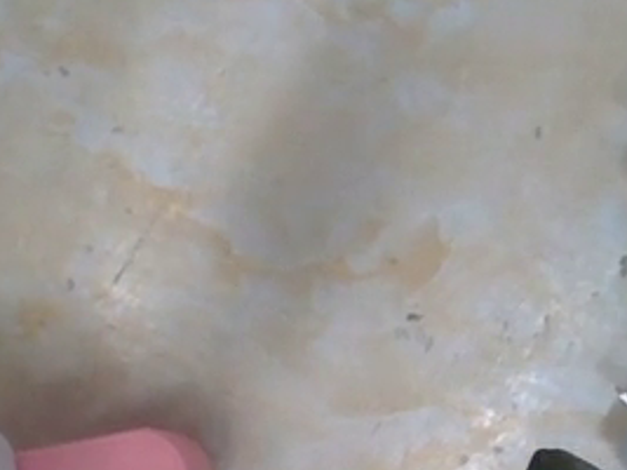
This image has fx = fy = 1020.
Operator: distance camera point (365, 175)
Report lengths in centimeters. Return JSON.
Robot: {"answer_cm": 28.8}
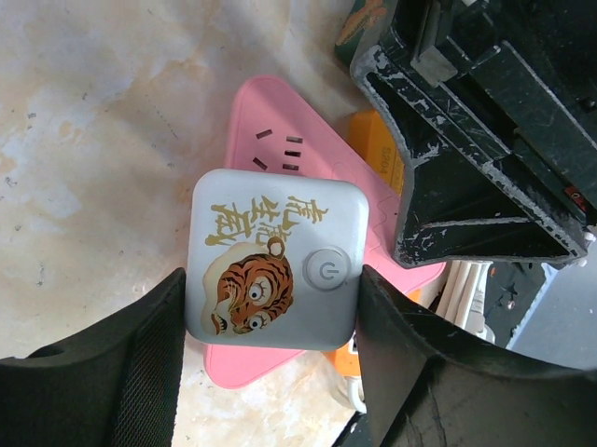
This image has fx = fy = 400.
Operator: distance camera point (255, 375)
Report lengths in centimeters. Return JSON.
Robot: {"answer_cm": 22.0}
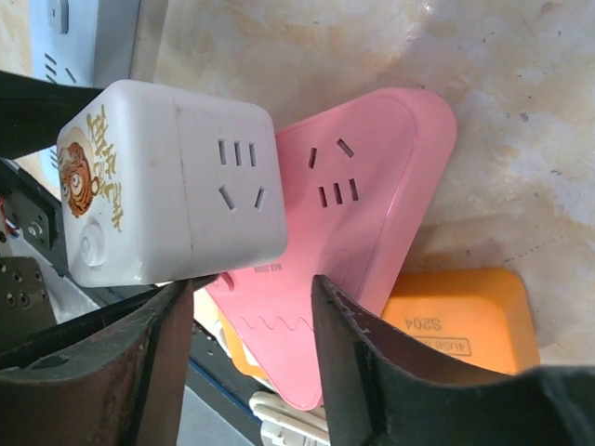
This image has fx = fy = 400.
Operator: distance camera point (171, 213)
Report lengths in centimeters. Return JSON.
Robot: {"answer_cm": 10.6}
